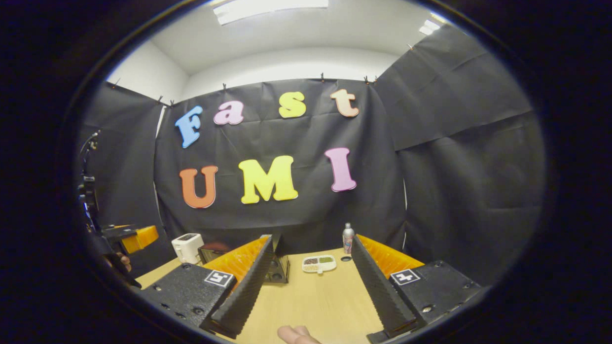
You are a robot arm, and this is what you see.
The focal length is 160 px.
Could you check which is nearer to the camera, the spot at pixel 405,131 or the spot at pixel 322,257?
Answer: The spot at pixel 322,257.
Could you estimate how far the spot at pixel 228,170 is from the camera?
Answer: It's about 36.2 in away.
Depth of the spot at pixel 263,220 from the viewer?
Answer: Around 35.2 in.
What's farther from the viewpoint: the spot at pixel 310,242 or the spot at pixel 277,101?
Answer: The spot at pixel 277,101 is further away.
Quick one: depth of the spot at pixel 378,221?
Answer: Roughly 35.8 in from the viewpoint.
